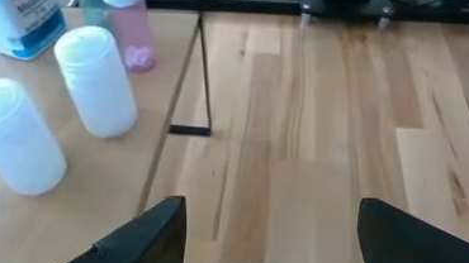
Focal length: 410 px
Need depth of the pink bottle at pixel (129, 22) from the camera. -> Around 26.2cm.
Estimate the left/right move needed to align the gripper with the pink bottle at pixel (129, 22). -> 8.3cm to the left.
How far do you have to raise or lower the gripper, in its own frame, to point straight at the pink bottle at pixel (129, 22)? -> 4.1cm up.
